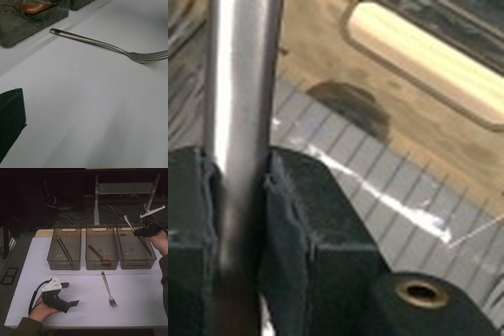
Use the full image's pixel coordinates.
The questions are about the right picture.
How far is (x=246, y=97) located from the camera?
88 mm

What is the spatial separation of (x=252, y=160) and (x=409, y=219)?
20.2cm

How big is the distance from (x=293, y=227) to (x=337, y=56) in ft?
0.709

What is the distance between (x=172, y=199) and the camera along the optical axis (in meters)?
0.079

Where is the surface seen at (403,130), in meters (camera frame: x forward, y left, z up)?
(0.298, -0.029, 0.018)

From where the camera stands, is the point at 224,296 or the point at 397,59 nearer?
the point at 224,296

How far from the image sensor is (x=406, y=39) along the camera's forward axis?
26.6 cm

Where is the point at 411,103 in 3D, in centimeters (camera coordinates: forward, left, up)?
(28.8, -3.2, 2.9)

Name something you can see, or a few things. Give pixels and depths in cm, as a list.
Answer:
- metal knife [249,29]: 8.5 cm

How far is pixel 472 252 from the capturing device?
28.9 cm

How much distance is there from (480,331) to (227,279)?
0.037 m

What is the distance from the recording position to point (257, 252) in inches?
3.64

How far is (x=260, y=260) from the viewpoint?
0.305 ft

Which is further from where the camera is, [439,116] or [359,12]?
[439,116]

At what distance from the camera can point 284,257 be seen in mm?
83

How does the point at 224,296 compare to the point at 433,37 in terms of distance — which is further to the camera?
the point at 433,37

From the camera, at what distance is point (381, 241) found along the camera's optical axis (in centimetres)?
27.8

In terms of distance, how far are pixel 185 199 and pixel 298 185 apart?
0.016 metres
